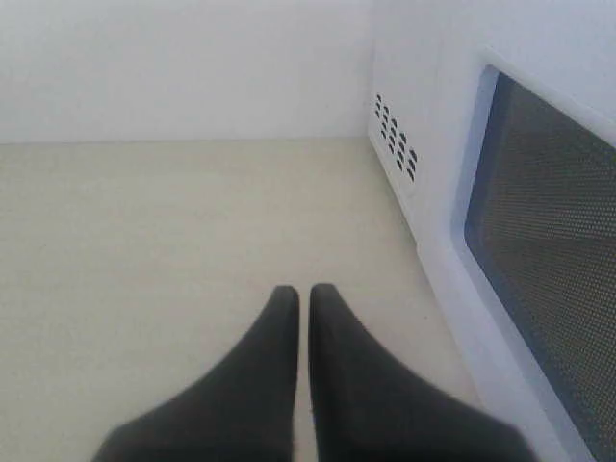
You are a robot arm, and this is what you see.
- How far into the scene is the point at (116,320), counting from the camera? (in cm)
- 37.6 cm
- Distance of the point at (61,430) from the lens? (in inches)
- 11.6 in
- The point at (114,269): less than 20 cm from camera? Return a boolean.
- False
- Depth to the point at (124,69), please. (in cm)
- 59.8 cm
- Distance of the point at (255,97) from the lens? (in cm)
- 62.7 cm
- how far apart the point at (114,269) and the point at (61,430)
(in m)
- 0.161 m
